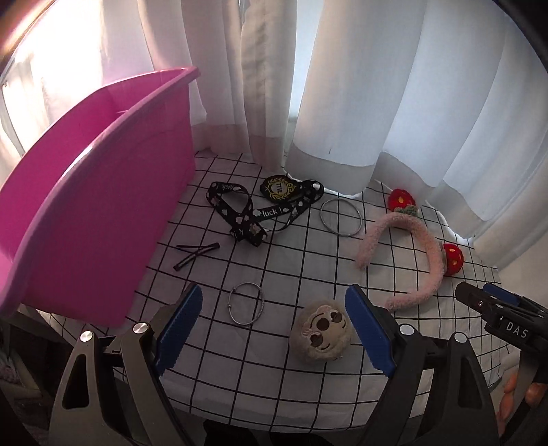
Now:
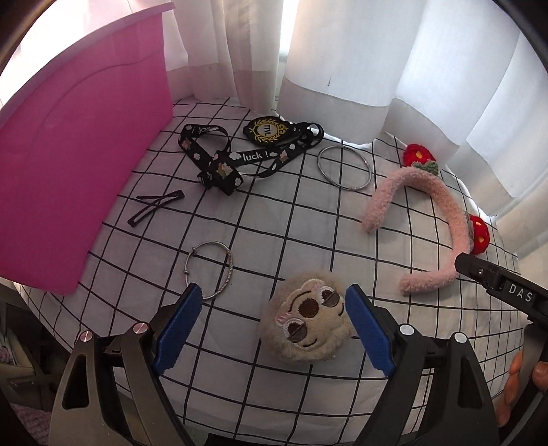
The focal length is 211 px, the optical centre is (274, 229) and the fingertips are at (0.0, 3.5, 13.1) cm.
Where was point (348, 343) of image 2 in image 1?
[350, 348]
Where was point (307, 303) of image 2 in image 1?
[321, 321]
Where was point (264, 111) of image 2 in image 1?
[274, 169]
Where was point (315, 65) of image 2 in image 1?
[319, 138]
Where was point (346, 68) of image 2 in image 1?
[344, 139]
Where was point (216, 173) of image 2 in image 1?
[248, 231]
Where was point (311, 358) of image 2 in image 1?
[327, 356]
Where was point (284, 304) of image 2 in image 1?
[306, 323]
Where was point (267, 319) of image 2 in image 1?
[295, 334]
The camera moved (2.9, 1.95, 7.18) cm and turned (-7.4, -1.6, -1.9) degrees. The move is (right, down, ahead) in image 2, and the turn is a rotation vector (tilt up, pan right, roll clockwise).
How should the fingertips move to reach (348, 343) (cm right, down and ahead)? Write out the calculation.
Match in image 1: (350, 348)
Lens distortion: too large to triangulate
Depth: about 15.7 cm
Right of the camera: about 6.4 cm
Down from the camera: about 9.9 cm
From the fingertips = (right, down, depth) - fingertips = (6.4, 9.9, 15.7) - (0.0, 3.5, 13.1) = (6.4, 6.4, 2.6) cm
Between the fingers? no
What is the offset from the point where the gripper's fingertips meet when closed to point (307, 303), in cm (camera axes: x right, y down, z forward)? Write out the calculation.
Match in image 1: (321, 321)
Lens distortion: too large to triangulate
Depth: about 13.5 cm
Right of the camera: about 2.2 cm
Down from the camera: about 5.0 cm
From the fingertips = (right, down, depth) - fingertips = (2.2, 5.0, 13.5) - (0.0, 3.5, 13.1) = (2.2, 1.5, 0.4) cm
Between the fingers? maybe
